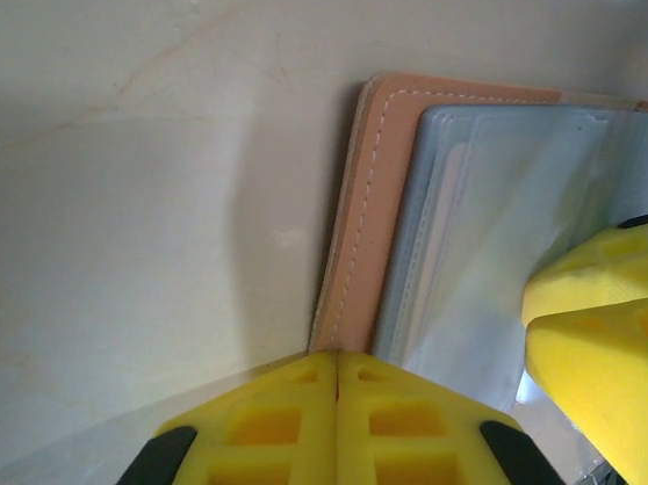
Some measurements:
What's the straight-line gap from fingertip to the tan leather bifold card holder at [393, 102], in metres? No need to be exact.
~0.06 m
